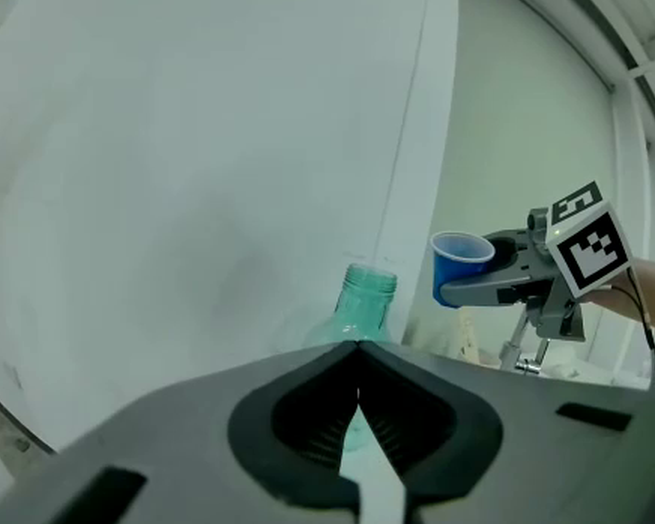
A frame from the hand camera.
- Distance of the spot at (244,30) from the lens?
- Around 29.8 centimetres.
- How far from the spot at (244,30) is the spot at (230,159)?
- Around 27.7 centimetres.
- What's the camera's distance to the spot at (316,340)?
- Around 27.1 centimetres.
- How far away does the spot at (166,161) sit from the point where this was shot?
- Around 32.9 centimetres.
